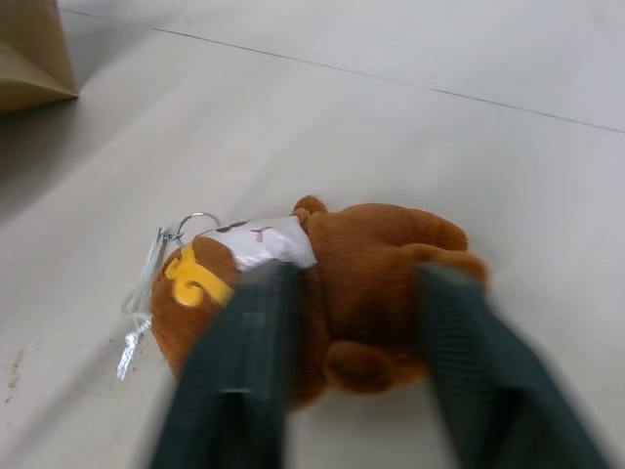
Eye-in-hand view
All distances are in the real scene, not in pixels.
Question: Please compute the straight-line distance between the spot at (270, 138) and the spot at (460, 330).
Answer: 129 mm

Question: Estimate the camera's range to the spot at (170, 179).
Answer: 168 mm

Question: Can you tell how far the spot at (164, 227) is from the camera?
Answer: 152 mm

